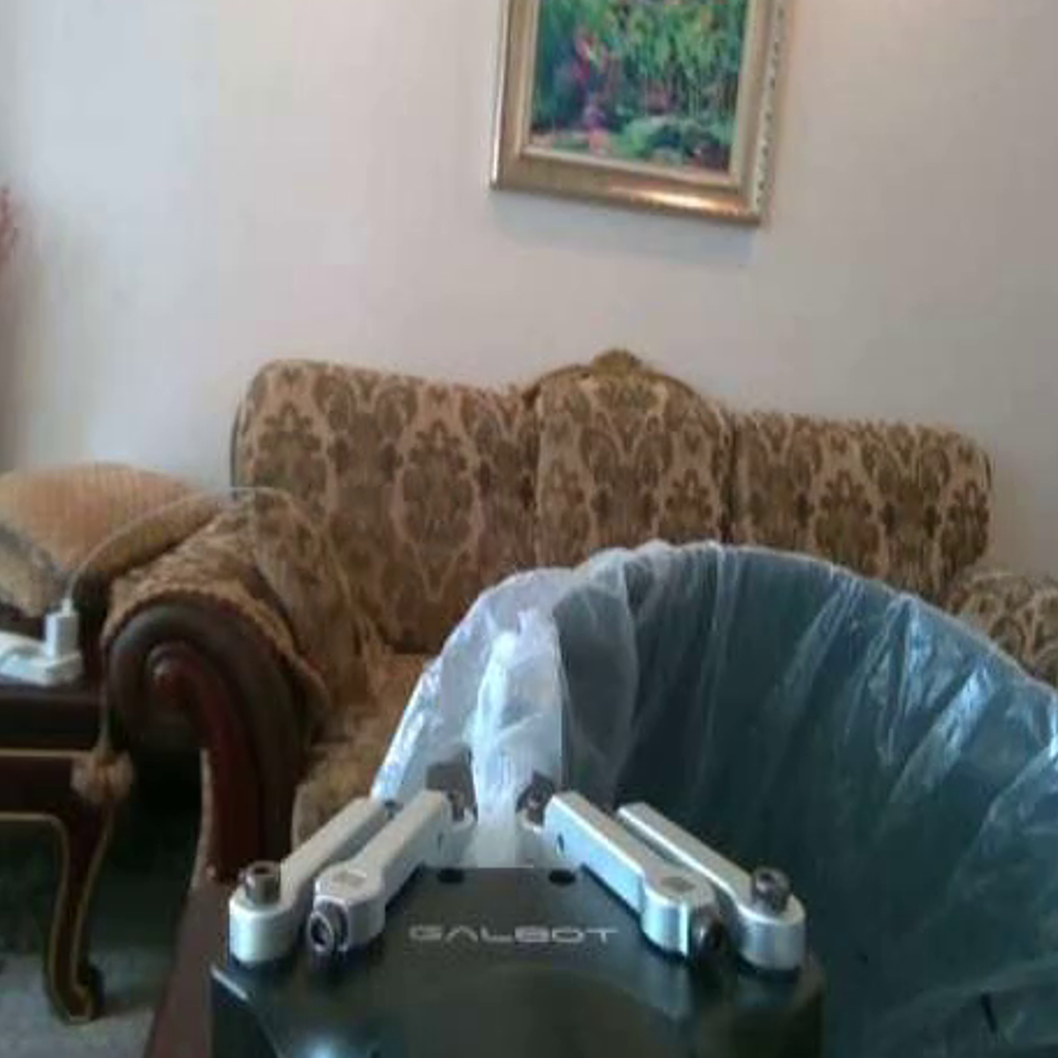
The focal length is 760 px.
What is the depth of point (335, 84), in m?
2.07
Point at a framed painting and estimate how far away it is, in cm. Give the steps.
Pixel: (639, 70)
Opposite edges: (502, 75), (772, 95)
Size in the image = sqrt((772 - 502)^2 + (95 - 75)^2) = 271 px
Actual size ≈ 79.4 cm
Distance = focal length * actual size / size in the image = 760 * 79.4 / 271 = 222.7 cm
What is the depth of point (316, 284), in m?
2.11
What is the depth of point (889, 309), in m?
2.32
